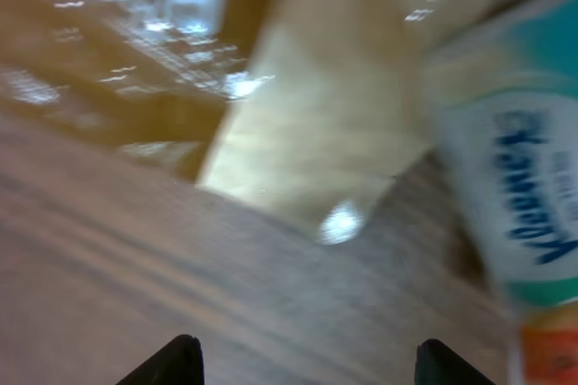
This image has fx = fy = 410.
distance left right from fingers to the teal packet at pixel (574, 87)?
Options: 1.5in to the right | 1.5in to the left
1.5in to the right
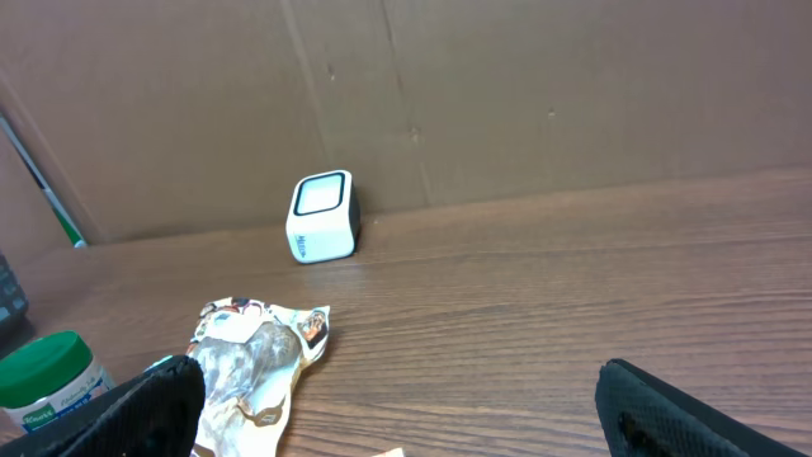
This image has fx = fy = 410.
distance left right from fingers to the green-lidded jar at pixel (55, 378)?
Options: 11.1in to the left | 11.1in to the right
11.1in to the left
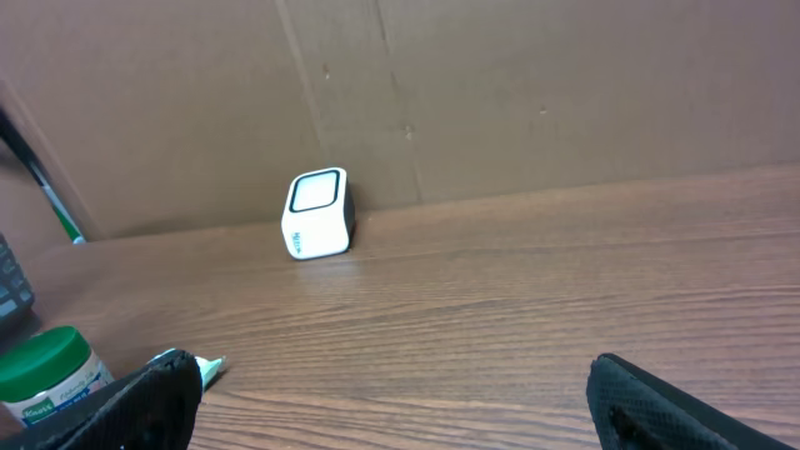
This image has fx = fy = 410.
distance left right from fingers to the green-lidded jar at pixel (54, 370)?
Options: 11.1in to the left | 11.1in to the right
11.1in to the left
